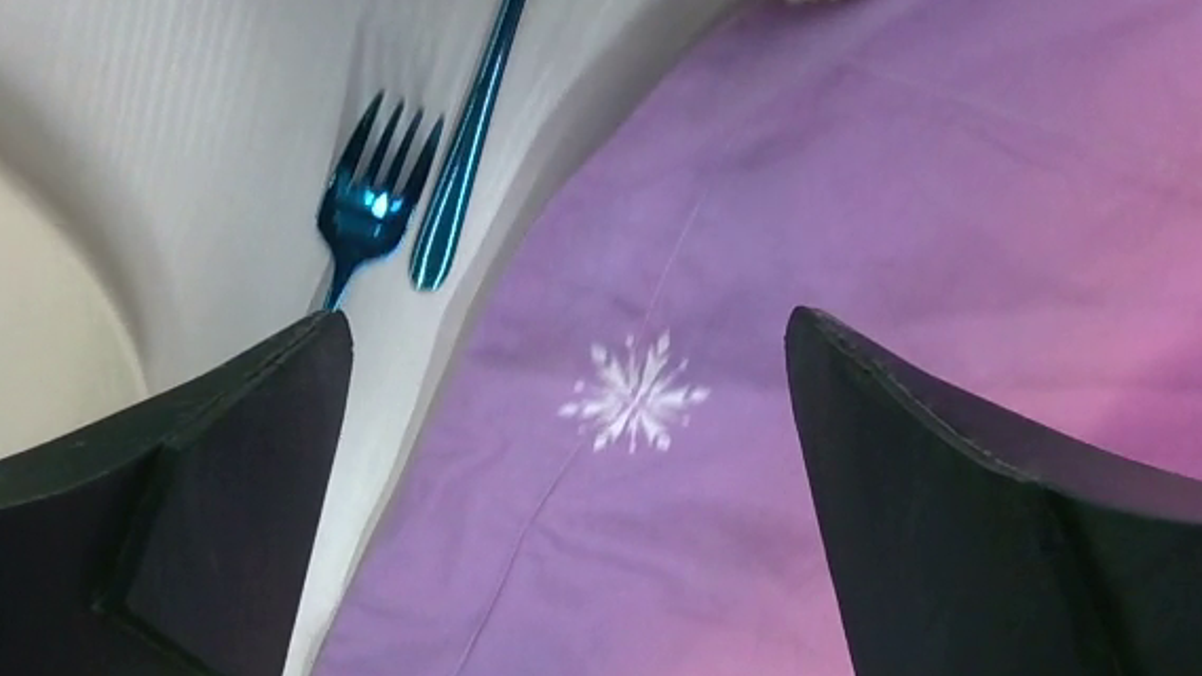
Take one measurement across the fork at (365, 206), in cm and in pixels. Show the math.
Actual size ≈ 2.3 cm
Edge pixels: (325, 189), (407, 224)
Size in pixels = √((407 - 325)² + (224 - 189)²) = 89 px
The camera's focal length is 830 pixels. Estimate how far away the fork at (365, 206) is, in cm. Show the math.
Depth = focal length × actual size / size in pixels = 830 × 2.3 / 89 = 21.4 cm
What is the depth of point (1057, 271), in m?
0.249
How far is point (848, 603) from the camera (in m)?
0.116
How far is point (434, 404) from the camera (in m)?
0.252
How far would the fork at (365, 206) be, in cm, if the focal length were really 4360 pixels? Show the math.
Depth = focal length × actual size / size in pixels = 4360 × 2.3 / 89 = 112.7 cm
